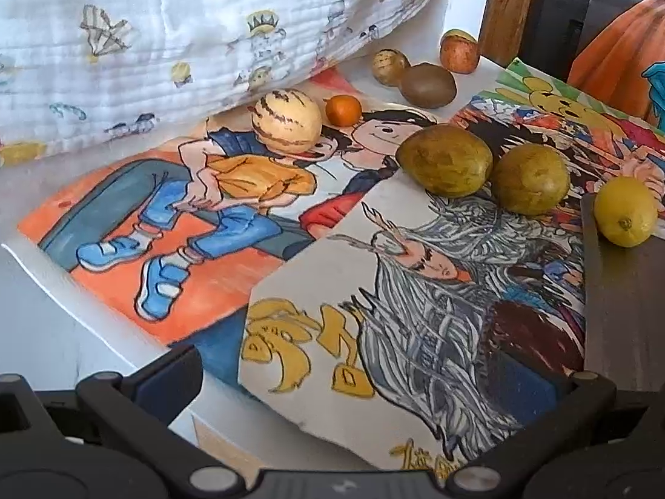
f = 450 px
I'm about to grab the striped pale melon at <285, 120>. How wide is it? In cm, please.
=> roughly 5.3 cm
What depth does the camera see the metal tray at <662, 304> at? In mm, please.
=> I'd say 257 mm.
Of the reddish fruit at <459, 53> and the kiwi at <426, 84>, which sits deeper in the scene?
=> That's the reddish fruit.
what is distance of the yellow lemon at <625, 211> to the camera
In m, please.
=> I'd estimate 0.287 m.
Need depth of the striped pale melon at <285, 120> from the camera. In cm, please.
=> Looks like 31.6 cm.
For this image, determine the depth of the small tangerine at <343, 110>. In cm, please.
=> Somewhere near 39.2 cm.
